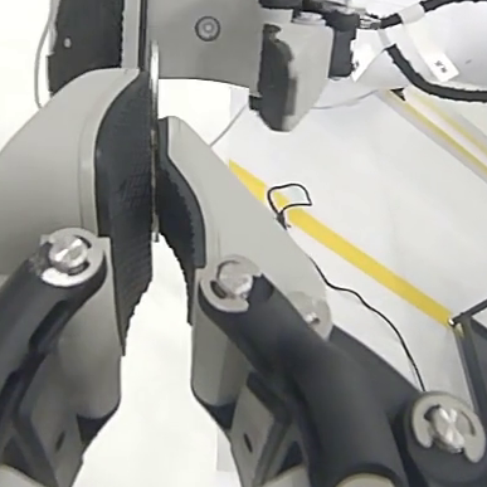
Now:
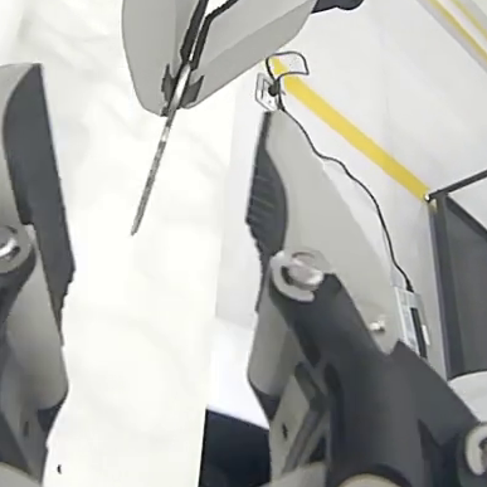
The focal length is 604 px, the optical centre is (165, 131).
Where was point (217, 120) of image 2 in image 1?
hidden
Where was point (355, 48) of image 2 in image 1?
[354, 173]
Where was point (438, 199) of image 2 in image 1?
[463, 323]
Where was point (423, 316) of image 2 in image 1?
hidden
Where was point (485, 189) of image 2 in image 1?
out of view
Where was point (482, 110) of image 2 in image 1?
out of view
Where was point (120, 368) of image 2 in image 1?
out of view
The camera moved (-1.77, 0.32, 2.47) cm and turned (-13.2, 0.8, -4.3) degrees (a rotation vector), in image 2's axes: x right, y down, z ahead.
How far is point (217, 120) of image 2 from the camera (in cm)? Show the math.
Match in image 1: hidden, so can't triangulate
Depth by eye: about 46.5 cm
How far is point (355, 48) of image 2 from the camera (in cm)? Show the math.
Match in image 1: (354, 173)
Lens distortion: small
Corrected for the turn = (354, 173) rotated by (13.2, -0.8, 4.3) degrees = (348, 47)
Parallax in x = 348 - 355 = -7 px, too small to triangulate
Depth by eye: about 256.2 cm
